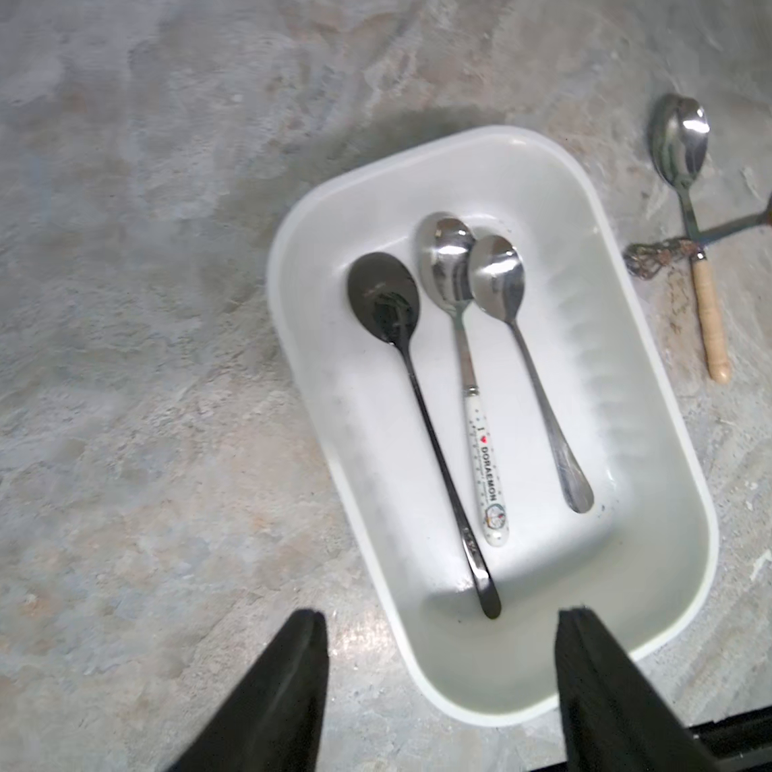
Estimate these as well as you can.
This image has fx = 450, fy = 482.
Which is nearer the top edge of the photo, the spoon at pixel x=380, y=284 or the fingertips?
the spoon at pixel x=380, y=284

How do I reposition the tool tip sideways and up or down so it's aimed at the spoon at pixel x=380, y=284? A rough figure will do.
left 36 millimeters / up 14 millimeters

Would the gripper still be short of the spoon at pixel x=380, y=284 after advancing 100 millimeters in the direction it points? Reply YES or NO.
YES

